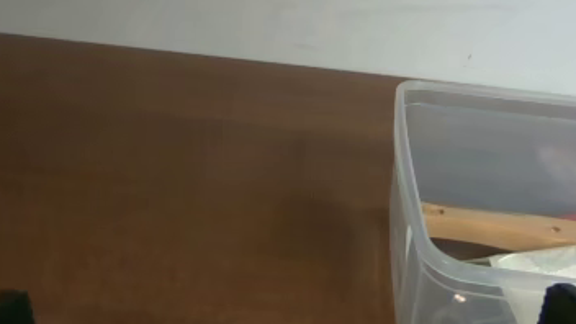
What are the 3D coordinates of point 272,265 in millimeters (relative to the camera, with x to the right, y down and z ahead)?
(-10, 67, 350)

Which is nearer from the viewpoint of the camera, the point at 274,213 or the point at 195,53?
the point at 274,213

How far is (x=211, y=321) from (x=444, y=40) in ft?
1.401

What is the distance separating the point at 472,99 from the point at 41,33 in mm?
536

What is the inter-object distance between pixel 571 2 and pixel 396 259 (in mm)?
407

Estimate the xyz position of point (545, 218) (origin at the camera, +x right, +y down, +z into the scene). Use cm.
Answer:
(17.8, 3.9, 36.7)

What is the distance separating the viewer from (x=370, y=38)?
1.982 feet

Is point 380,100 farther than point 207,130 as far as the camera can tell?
Yes

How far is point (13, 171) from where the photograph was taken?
16.44 inches

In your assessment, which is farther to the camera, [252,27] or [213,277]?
[252,27]

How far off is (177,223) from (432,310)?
20.2 centimetres

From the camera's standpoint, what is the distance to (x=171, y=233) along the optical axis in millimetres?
371

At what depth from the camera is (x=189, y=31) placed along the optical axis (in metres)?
0.627

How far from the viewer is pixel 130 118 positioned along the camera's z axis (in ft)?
1.635

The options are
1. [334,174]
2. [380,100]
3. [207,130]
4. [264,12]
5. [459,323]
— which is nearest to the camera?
[459,323]

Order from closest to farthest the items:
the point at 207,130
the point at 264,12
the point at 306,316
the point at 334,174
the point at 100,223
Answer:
the point at 306,316, the point at 100,223, the point at 334,174, the point at 207,130, the point at 264,12

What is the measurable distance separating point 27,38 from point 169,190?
378 millimetres

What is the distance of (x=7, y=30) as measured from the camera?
65.6 cm

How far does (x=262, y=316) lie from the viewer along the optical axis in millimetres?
317

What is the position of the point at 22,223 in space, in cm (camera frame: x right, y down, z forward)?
(-18.3, 4.2, 37.0)

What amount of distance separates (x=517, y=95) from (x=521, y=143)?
0.036 meters

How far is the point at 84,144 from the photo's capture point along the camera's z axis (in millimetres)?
456

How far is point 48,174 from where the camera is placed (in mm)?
419
